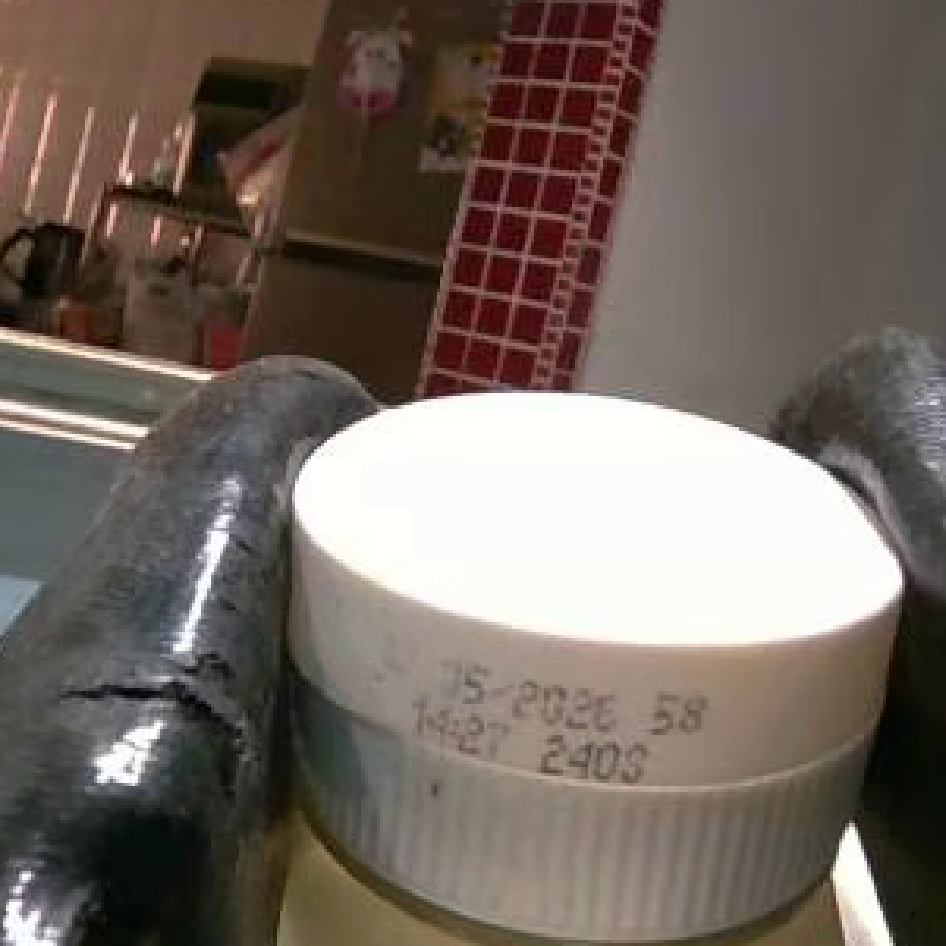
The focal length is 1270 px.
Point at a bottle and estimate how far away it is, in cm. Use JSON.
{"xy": [592, 633], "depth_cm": 6.1}
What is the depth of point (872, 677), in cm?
6.7
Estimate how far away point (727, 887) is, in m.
0.07
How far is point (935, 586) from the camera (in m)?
0.07
